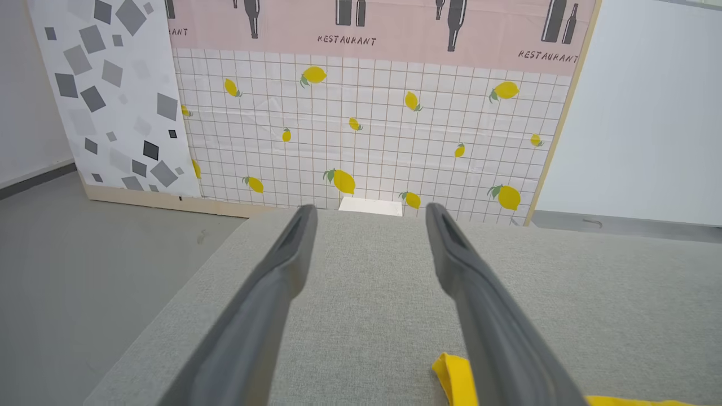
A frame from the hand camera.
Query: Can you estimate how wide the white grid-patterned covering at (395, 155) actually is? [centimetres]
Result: Around 45 centimetres, I'd say.
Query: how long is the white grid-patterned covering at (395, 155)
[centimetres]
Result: About 121 centimetres, I think.
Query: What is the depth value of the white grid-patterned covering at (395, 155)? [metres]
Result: 0.93 metres.
